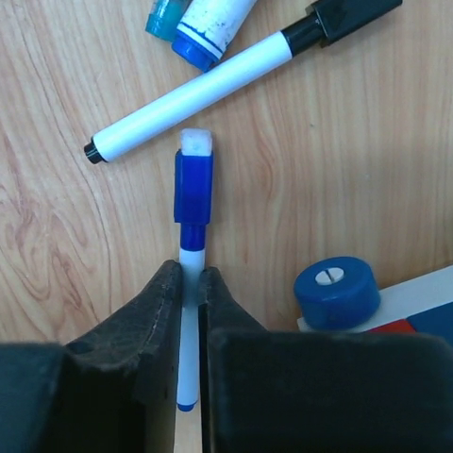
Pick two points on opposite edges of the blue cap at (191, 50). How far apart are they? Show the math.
Real size ≈ 1.3 cm
Endpoints: (174, 39), (212, 65)
Size in pixels = √((212 - 174)² + (65 - 39)²) = 46 px
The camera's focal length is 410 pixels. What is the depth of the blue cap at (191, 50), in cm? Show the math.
Distance from the camera = focal length · real size / size in pixels = 410 · 1.3 / 46 = 11.6 cm
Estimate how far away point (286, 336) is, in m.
0.04
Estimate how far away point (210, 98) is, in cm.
12.3
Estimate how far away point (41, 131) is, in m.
0.14
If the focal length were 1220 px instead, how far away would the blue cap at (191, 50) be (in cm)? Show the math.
Distance from the camera = focal length · real size / size in pixels = 1220 · 1.3 / 46 = 34.5 cm
